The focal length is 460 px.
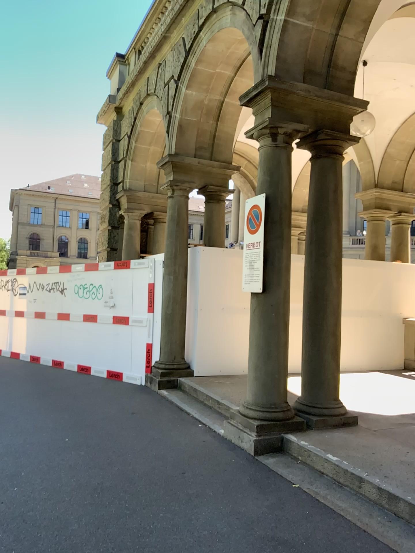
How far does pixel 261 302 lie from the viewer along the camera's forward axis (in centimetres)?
477

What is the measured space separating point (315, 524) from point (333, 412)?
192cm

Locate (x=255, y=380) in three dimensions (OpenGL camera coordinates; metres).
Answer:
(0.49, -1.10, -4.81)

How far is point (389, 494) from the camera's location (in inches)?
130

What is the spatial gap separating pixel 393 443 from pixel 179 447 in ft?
6.63

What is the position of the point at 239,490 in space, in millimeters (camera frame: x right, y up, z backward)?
(246, -1682, -3607)

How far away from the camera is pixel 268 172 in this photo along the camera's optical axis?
4.89m

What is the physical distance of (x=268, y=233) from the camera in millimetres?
4770

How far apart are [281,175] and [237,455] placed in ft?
9.17

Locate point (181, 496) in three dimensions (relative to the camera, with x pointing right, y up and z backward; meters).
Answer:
(-0.20, -1.67, -3.48)

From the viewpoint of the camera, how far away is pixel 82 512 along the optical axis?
10.6ft

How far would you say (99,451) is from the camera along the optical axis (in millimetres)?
4406

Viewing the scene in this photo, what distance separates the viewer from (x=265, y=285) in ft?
15.6

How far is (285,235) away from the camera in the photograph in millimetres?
4746

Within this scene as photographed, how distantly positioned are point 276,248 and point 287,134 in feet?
3.99

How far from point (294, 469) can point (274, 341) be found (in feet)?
4.03

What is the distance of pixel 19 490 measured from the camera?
3.55m
